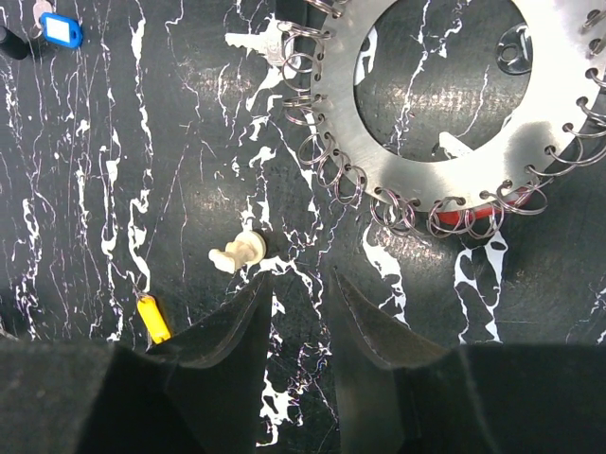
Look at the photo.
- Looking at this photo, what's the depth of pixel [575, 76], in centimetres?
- about 16.0 centimetres
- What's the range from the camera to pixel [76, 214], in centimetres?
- about 36.1 centimetres
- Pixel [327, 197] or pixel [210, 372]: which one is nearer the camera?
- pixel [210, 372]
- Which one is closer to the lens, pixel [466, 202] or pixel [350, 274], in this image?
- pixel [466, 202]
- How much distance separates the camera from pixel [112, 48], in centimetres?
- about 28.9 centimetres
